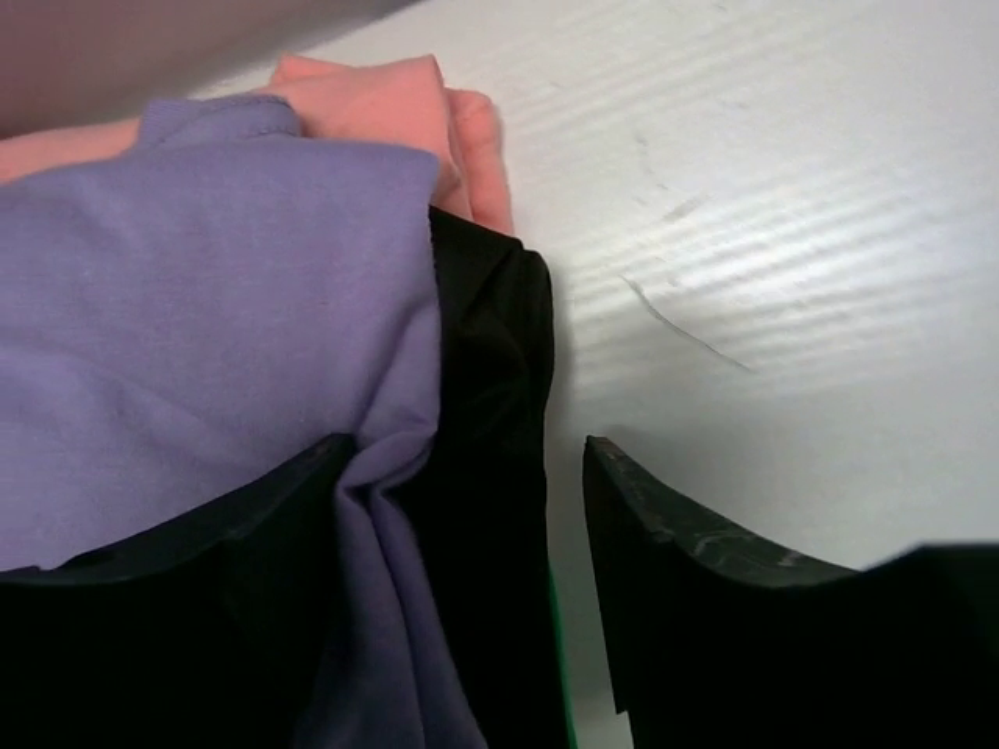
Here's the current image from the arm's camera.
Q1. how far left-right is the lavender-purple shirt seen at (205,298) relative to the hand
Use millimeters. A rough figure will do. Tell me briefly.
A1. For the lavender-purple shirt seen at (205,298): 58 millimetres left.

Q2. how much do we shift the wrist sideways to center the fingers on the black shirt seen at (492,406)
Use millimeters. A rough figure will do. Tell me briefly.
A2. 6 millimetres right, more or less.

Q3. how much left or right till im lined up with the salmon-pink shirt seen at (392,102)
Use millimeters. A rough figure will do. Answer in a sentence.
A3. It's 19 millimetres left.

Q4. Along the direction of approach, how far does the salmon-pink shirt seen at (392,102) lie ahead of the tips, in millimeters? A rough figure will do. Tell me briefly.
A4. Roughly 66 millimetres.

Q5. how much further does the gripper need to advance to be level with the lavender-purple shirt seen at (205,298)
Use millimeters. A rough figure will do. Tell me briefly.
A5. Around 18 millimetres forward.

